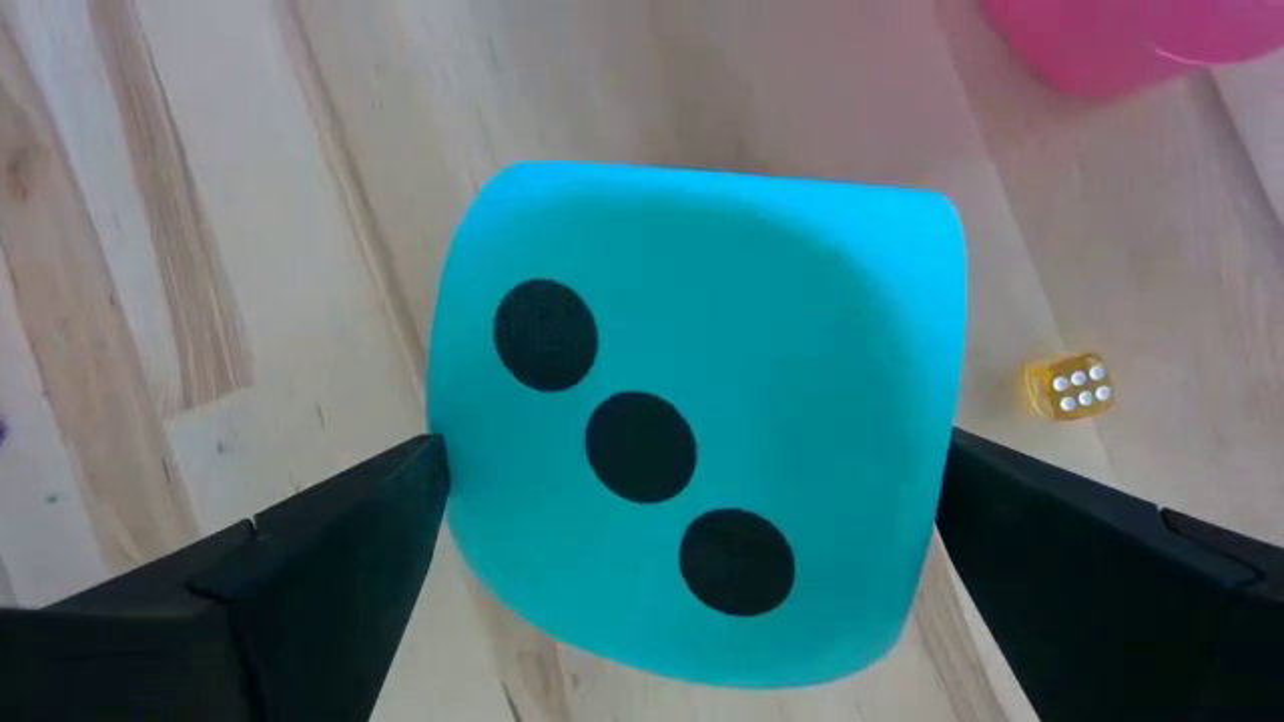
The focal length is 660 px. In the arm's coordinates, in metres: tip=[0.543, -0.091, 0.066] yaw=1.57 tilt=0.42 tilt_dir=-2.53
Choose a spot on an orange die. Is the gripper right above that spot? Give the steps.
Orange die: at (1068, 382)
Where the gripper would land: (700, 467)
Gap right in the image ~ 0.076 m
Gap up in the image ~ 0.012 m
Image right, in the arm's axes = (cos(yaw), sin(yaw)) = (cos(1.57), sin(1.57)) = (0.001, 1.000)
Image up, in the arm's axes = (-sin(yaw), cos(yaw)) = (-1.000, 0.001)
Move = gap right * image right + gap up * image up = 0.076 * (0.001, 1.000) + 0.012 * (-1.000, 0.001) = (-0.012, 0.076) m
Goal = tip + move = (0.543, -0.091) + (-0.012, 0.076) = (0.531, -0.015) m
Distance to move = sqrt((-0.012)**2 + 0.076**2) = 0.077 m
Lined up (within 0.02 m)? 0.077 >= 0.02, so no
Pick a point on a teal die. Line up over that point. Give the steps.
Teal die: at (703, 321)
Where the gripper would land: (700, 467)
Gap right in the image ~ 0.003 m
Gap up in the image ~ 0.024 m
Image right, in the arm's axes = (cos(yaw), sin(yaw)) = (cos(1.57), sin(1.57)) = (0.001, 1.000)
Image up, in the arm's axes = (-sin(yaw), cos(yaw)) = (-1.000, 0.001)
Move = gap right * image right + gap up * image up = 0.003 * (0.001, 1.000) + 0.024 * (-1.000, 0.001) = (-0.024, 0.003) m
Goal = tip + move = (0.543, -0.091) + (-0.024, 0.003) = (0.519, -0.088) m
Distance to move = sqrt((-0.024)**2 + 0.003**2) = 0.024 m
Already lined up (within 0.02 m)? 0.024 >= 0.02, so no
